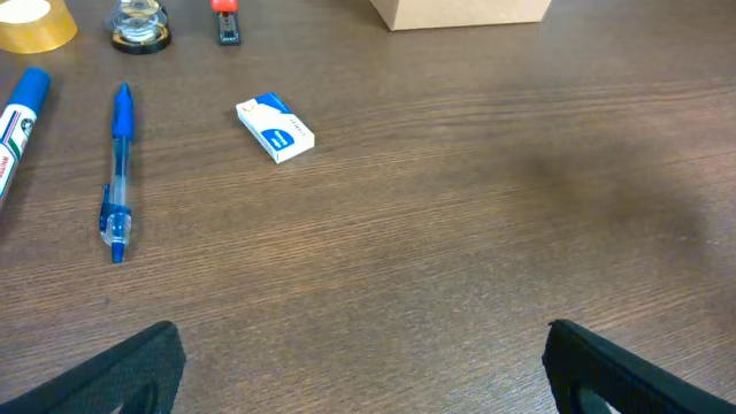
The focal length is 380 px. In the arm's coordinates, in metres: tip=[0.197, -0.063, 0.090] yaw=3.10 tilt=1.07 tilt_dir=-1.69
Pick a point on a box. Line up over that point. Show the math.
Box: pixel (282, 132)
Where the gripper would land: (334, 399)
Offset right in the picture ≈ -0.045 m
Offset up in the picture ≈ 0.159 m
Picture right, in the arm's axes = (cos(yaw), sin(yaw)) = (cos(3.10), sin(3.10)) = (-0.999, 0.042)
Picture up, in the arm's axes = (-sin(yaw), cos(yaw)) = (-0.042, -0.999)
Move = offset right · picture right + offset up · picture up = -0.045 · (-0.999, 0.042) + 0.159 · (-0.042, -0.999) = (0.038, -0.161) m
Goal = tip + move = (0.197, -0.063) + (0.038, -0.161) = (0.235, -0.224) m
Length of the move = √(0.038² + (-0.161)²) = 0.165 m
Lined up before moving (within 0.02 m)? 0.165 ≥ 0.02, so no
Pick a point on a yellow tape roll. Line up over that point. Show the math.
Yellow tape roll: pixel (35, 36)
Where the gripper would land: (334, 399)
Offset right in the picture ≈ -0.237 m
Offset up in the picture ≈ 0.235 m
Picture right, in the arm's axes = (cos(yaw), sin(yaw)) = (cos(3.10), sin(3.10)) = (-0.999, 0.042)
Picture up, in the arm's axes = (-sin(yaw), cos(yaw)) = (-0.042, -0.999)
Move = offset right · picture right + offset up · picture up = -0.237 · (-0.999, 0.042) + 0.235 · (-0.042, -0.999) = (0.227, -0.245) m
Goal = tip + move = (0.197, -0.063) + (0.227, -0.245) = (0.424, -0.308) m
Length of the move = √(0.227² + (-0.245)²) = 0.334 m
Lined up before moving (within 0.02 m)? 0.334 ≥ 0.02, so no
